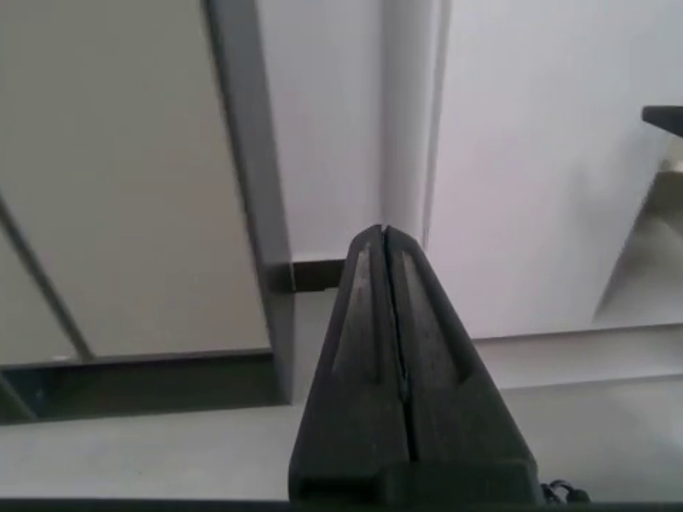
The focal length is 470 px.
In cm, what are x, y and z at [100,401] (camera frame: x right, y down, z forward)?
(-32.9, 20.0, 63.1)

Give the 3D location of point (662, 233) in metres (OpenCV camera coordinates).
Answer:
(0.494, -0.034, 0.702)

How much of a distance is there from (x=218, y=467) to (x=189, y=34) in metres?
0.49

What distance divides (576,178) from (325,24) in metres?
0.35

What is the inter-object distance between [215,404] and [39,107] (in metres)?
0.42

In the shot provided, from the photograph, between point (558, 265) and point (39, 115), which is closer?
point (39, 115)

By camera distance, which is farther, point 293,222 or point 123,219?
point 293,222

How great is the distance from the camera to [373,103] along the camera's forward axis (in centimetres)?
64.5

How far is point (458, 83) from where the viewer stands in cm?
38.7

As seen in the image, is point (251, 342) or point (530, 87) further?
point (251, 342)

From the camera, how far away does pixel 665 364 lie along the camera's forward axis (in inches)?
25.21

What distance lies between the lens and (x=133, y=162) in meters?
0.41

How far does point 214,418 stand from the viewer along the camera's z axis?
0.63m

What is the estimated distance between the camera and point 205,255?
0.47 metres

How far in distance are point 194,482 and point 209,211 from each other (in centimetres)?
35.4

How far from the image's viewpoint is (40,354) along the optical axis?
53.8 cm

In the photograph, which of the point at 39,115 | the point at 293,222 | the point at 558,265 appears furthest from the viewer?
the point at 293,222

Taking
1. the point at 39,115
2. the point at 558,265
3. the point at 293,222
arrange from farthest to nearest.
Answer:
the point at 293,222, the point at 558,265, the point at 39,115

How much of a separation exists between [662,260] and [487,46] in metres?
0.49

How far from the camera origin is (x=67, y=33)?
13.75 inches

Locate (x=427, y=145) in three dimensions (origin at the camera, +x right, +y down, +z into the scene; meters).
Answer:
(0.079, -0.100, 0.422)

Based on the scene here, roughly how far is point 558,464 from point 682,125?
42.4 cm

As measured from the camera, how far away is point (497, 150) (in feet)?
1.40
